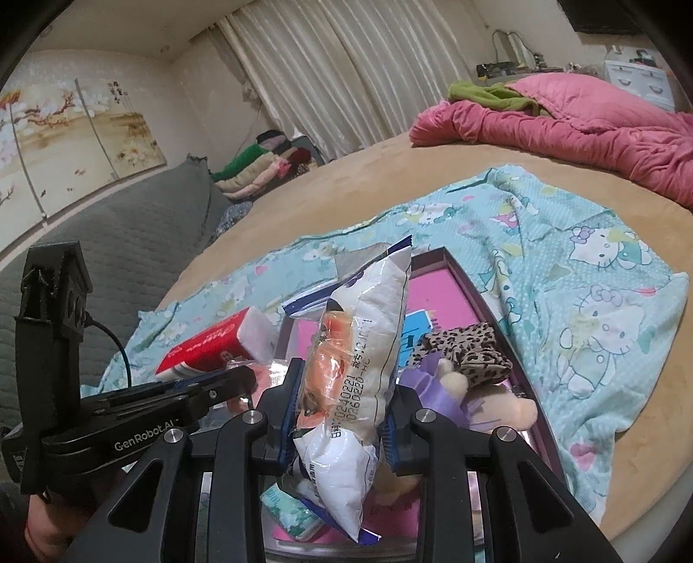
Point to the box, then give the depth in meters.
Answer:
(481, 303), 0.228 meters

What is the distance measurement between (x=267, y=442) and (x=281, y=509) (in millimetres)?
131

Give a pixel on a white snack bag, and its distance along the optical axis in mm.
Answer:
(368, 338), 84 mm

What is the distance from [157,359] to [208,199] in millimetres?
1362

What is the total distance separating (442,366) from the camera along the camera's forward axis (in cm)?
15.1

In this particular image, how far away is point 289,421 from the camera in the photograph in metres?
0.08

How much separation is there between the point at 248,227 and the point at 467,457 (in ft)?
3.91

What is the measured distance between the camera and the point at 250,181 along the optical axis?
176.9 centimetres

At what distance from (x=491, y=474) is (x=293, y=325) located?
31.6 centimetres

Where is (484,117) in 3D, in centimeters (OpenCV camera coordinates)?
(45.8, -57.6, 62.8)

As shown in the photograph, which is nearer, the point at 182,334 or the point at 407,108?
the point at 182,334

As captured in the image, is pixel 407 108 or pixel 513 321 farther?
pixel 407 108

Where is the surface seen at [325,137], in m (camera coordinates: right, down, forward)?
(-0.164, -1.641, 2.406)

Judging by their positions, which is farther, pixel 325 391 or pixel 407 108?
pixel 407 108

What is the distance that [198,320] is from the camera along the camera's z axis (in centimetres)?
58.5

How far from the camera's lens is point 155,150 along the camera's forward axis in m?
1.41

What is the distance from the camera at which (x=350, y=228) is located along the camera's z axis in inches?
22.41

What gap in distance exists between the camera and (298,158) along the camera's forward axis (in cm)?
211.8

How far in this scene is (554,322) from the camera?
185mm
